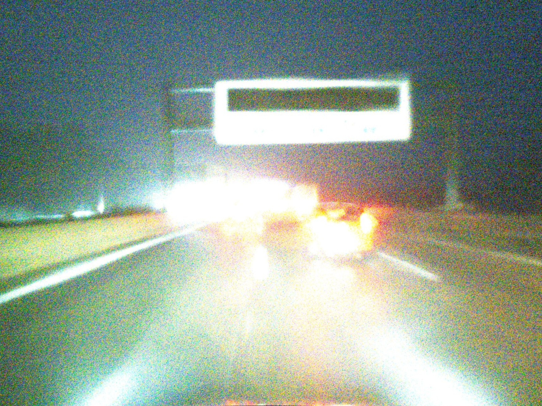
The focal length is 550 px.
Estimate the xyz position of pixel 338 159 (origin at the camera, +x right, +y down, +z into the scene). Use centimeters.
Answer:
(455, -280, 3675)

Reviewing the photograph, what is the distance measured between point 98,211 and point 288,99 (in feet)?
64.0

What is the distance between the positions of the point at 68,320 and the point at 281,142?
99.2ft

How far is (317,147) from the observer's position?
1440 inches

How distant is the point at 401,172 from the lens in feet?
121

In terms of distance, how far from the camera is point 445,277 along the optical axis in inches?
449

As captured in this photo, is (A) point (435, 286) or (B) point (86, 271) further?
(B) point (86, 271)

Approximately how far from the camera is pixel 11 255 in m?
11.1

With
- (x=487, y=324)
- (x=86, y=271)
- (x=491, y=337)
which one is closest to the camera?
(x=491, y=337)

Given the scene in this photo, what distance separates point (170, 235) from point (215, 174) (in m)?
13.0

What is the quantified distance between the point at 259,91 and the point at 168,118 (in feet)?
20.9

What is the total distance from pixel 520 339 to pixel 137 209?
20.1 metres

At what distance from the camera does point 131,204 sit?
79.9 feet

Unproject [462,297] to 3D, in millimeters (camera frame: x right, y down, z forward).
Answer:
(3108, 1458, 8927)

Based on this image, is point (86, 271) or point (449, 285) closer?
point (449, 285)

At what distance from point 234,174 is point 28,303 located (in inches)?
1142

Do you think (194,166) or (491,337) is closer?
(491,337)

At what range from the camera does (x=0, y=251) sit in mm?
10556

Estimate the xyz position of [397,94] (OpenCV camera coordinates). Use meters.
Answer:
(8.47, -6.92, 36.62)

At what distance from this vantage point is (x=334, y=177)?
36.7 m

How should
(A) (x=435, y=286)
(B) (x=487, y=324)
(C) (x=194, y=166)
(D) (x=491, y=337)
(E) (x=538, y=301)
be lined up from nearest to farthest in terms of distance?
(D) (x=491, y=337), (B) (x=487, y=324), (E) (x=538, y=301), (A) (x=435, y=286), (C) (x=194, y=166)

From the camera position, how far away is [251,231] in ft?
121

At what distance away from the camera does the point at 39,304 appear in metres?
7.87
